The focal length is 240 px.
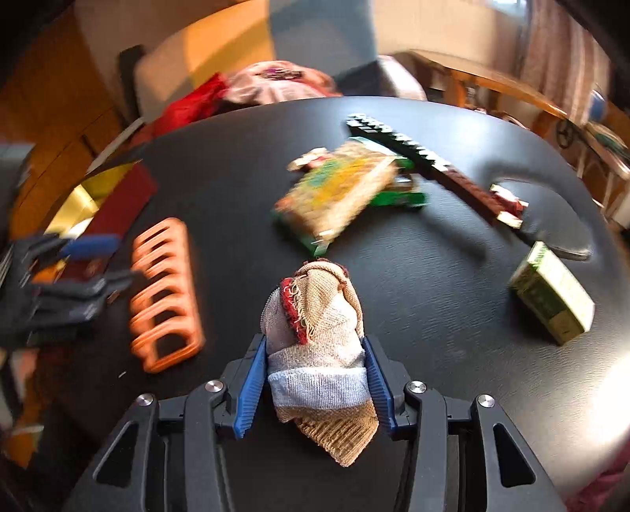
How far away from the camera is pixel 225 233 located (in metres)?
0.199

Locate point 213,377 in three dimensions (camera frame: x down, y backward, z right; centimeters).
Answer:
(6.5, -13.7, -6.5)

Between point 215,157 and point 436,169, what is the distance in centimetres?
27.1

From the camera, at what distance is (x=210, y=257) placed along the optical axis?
0.188 meters

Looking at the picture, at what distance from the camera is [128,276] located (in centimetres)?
13.2

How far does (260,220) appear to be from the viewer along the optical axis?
0.200 metres

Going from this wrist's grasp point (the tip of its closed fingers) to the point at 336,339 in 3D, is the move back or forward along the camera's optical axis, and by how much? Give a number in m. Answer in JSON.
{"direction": "back", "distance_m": 0.029}

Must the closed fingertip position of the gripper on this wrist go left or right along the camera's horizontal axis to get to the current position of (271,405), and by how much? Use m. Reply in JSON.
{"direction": "left", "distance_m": 0.026}

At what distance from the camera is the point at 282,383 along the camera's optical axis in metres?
0.096

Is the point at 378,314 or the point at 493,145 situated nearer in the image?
the point at 378,314

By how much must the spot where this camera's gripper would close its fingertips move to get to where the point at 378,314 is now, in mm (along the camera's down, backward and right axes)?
(-13, -15, 39)

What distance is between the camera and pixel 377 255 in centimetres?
16.6

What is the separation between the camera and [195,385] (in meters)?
0.135

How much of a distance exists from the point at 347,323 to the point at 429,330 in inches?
2.52

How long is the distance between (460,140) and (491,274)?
20.7cm

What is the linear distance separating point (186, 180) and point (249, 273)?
0.192 m

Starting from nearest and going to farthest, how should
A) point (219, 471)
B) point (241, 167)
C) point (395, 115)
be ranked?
point (219, 471), point (241, 167), point (395, 115)

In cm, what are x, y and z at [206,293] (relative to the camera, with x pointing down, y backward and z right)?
(1.4, -17.1, -8.1)

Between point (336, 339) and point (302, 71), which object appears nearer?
point (336, 339)

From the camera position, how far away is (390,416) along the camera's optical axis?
67 mm

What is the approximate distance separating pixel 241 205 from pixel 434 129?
0.872ft

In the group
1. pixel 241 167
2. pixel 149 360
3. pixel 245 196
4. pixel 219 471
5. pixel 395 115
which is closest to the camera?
pixel 219 471

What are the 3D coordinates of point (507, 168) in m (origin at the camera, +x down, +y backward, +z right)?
(-0.132, -0.204, 0.238)

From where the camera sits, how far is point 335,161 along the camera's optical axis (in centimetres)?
17.7

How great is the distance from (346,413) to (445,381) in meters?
0.067

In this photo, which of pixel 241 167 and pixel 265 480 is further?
pixel 241 167

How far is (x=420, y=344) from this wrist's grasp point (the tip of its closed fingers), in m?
0.062
